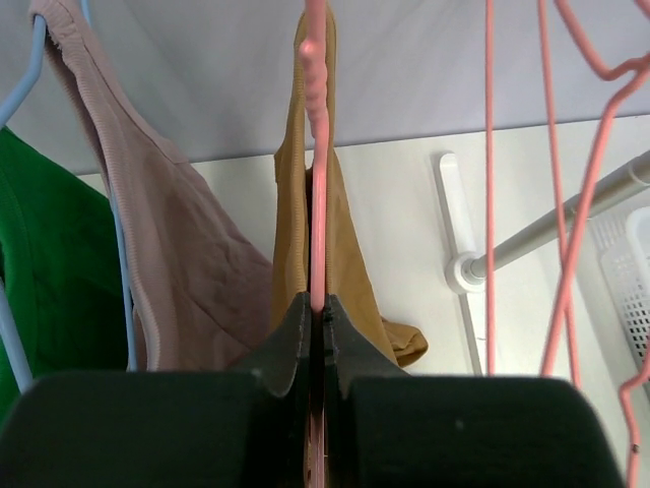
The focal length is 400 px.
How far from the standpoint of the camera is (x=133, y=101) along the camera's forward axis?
0.44m

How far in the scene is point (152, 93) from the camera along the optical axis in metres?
0.43

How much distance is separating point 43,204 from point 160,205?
7.6 centimetres

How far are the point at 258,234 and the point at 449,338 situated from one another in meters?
0.29

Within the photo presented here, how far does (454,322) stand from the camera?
538 millimetres

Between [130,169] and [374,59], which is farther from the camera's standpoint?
[374,59]

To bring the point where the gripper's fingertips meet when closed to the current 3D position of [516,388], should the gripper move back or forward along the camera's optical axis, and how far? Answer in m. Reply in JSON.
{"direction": "back", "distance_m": 0.116}

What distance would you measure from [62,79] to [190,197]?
0.577ft

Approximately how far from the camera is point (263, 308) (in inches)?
19.57

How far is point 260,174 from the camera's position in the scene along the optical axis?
22.71 inches

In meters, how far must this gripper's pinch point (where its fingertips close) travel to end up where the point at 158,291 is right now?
0.11

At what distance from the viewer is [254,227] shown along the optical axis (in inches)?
21.74

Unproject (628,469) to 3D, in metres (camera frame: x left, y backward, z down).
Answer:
(-0.378, -0.492, 0.277)

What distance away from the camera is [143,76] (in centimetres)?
40.6

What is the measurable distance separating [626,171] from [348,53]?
0.948ft

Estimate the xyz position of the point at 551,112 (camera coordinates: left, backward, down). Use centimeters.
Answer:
(-33.7, -58.6, -20.2)

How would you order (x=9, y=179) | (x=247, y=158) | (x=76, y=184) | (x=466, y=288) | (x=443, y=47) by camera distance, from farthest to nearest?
(x=247, y=158), (x=466, y=288), (x=443, y=47), (x=76, y=184), (x=9, y=179)

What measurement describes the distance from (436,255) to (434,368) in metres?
0.15

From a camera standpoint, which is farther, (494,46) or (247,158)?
(247,158)

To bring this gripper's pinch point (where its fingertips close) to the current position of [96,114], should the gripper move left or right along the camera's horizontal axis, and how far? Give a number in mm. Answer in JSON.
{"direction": "left", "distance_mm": 115}

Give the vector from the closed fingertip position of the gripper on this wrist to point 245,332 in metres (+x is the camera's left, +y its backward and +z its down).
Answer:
(0.096, -0.330, 0.084)

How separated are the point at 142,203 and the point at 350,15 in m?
0.28

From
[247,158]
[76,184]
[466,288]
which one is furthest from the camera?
[247,158]

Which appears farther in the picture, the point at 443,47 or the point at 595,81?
the point at 595,81

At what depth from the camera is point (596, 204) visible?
296 mm

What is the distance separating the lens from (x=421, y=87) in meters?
0.50

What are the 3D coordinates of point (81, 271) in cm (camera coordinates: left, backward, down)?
(18.8, -30.1, 1.9)
